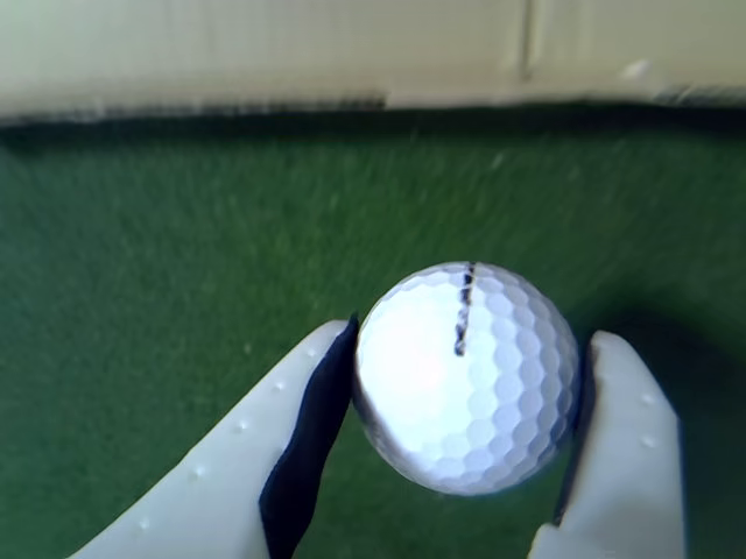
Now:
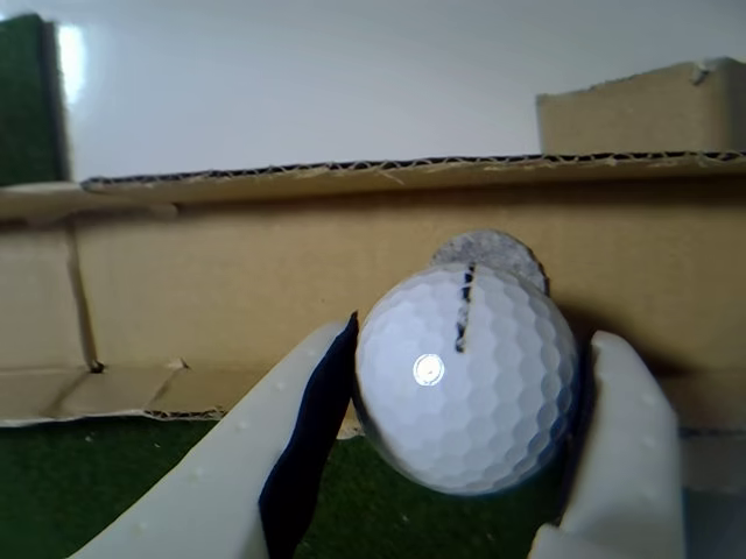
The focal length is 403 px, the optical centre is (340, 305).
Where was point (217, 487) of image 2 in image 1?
on the gripper
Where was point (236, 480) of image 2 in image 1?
on the gripper
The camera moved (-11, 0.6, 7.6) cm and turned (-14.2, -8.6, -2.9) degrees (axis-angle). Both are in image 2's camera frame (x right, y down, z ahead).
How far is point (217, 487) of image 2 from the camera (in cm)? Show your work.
In image 1: it moves with the camera, so can't triangulate
Depth by eye ~ 6.5 cm
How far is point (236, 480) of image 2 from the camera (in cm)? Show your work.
In image 1: it moves with the camera, so can't triangulate
Depth by eye ~ 6.6 cm
